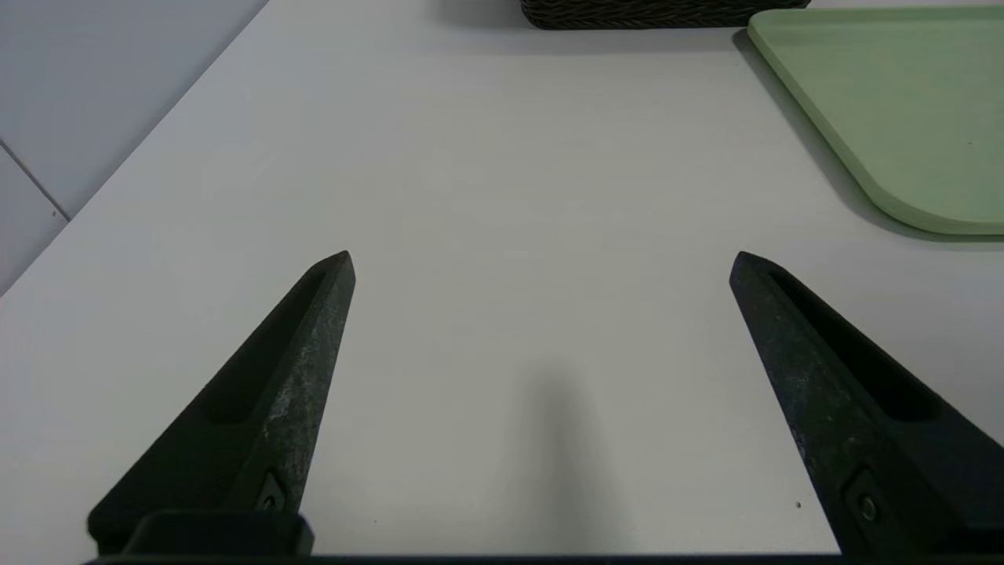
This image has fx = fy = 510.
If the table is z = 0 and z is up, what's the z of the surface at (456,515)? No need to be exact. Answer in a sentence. Relative to the table, the height of the surface at (456,515) is 0 mm.
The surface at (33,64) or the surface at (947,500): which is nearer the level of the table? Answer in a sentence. Of the surface at (33,64) and the surface at (947,500), the surface at (33,64) is lower.
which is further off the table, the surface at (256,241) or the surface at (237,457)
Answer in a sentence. Of the surface at (256,241) and the surface at (237,457), the surface at (237,457) is higher.
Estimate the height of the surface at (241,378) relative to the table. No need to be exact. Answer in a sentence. Measured up from the table, the surface at (241,378) is at 109 mm.
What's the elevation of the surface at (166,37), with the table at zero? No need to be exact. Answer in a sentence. The surface at (166,37) is 35 mm above the table.
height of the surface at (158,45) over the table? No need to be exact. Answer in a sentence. Measured up from the table, the surface at (158,45) is at 34 mm.
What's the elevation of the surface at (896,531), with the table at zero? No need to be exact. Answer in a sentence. Measured up from the table, the surface at (896,531) is at 103 mm.
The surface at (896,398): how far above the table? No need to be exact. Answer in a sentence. The surface at (896,398) is 107 mm above the table.
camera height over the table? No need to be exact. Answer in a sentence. The lens's height over the table is 180 mm.
